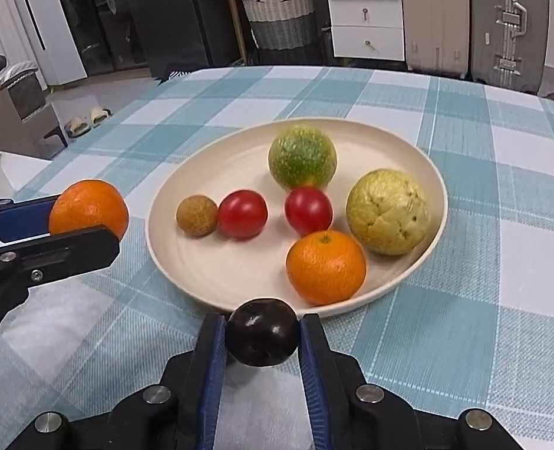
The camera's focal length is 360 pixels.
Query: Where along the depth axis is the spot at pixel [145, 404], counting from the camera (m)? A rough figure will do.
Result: 0.07
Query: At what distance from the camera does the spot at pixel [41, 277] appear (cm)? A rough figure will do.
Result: 12
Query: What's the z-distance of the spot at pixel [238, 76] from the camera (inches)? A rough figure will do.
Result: 20
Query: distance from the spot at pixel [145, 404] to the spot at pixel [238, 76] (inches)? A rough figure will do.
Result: 20
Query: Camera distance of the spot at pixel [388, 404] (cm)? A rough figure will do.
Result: 7
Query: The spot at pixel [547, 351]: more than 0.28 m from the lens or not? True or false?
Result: false
